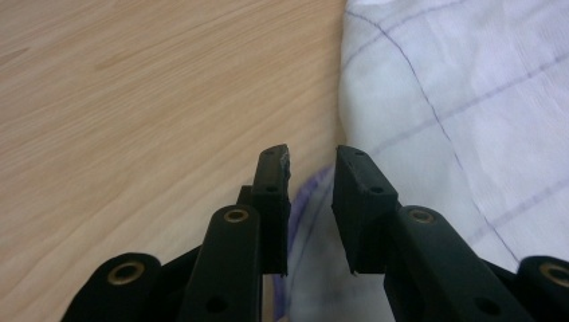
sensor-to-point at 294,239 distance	10.2 cm
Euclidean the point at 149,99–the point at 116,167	4.3 cm
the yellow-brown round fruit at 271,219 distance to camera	Not in this picture
